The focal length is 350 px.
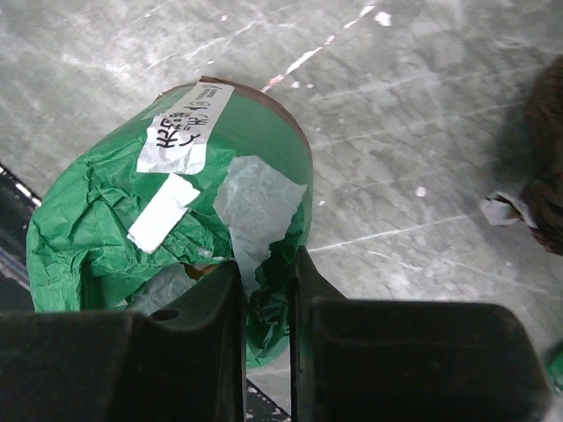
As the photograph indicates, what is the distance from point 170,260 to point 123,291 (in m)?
0.023

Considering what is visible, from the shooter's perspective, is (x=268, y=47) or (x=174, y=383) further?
(x=268, y=47)

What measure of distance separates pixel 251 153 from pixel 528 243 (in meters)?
0.243

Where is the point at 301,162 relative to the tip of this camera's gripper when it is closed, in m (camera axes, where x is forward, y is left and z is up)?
(-0.016, -0.008, 0.035)

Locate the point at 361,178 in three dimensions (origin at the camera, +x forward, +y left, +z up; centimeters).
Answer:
(23.4, -4.9, 2.1)

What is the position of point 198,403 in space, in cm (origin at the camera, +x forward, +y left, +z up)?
(6.2, 1.6, -3.5)

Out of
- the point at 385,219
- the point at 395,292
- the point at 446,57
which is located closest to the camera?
the point at 446,57

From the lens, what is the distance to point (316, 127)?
220 mm

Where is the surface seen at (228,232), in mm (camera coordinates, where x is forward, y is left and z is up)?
(108, 19, -8)

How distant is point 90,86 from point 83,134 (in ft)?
0.106

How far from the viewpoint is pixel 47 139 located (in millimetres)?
228

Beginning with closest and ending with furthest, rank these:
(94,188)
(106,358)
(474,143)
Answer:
(106,358)
(94,188)
(474,143)

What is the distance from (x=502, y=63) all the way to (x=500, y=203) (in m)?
0.082

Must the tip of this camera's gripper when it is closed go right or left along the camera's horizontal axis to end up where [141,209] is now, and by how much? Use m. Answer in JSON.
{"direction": "left", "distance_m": 0.040}

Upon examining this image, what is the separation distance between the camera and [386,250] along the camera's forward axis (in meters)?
0.260

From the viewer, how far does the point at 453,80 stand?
205 millimetres

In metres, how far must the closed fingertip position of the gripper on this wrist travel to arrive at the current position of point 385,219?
0.123

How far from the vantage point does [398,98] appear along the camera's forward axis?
211 mm

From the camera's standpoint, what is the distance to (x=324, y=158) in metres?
0.229

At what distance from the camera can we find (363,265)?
0.878 feet

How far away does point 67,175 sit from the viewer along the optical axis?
0.357 feet

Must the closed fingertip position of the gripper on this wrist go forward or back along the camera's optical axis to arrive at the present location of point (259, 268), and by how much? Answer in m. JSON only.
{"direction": "back", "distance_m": 0.035}

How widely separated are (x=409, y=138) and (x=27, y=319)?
0.728ft

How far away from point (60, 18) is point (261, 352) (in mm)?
212

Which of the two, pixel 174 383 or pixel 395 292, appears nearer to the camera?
pixel 174 383

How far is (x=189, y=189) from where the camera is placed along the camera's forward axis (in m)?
0.102

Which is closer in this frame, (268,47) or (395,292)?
(268,47)
